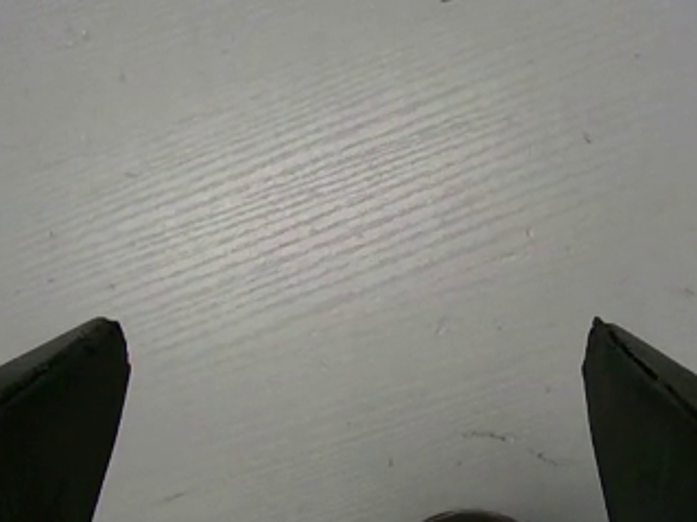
Query: What's the distance to pixel (x=309, y=160) from the camera position?
Result: 32.0 cm.
Query: Could you estimate how far pixel (x=247, y=368) is from the camera?
Result: 31.6 cm.
Query: Pixel (x=195, y=455) is how far from the camera?
Result: 31.6 cm.
Query: From this vantage point, how far off is pixel (x=466, y=12)?
Result: 31.7 cm.
Query: Which would the camera see as farther away: pixel (x=5, y=435) or pixel (x=49, y=300)?
Result: Pixel (x=49, y=300).
Query: Estimate the distance that separates pixel (x=5, y=435) and pixel (x=309, y=160).
Result: 22.3 cm.
Query: What distance separates pixel (x=49, y=300) from pixel (x=247, y=368)?
Result: 8.0 cm.
Query: What distance separates pixel (x=424, y=451) from the camera?
Result: 30.6 cm.
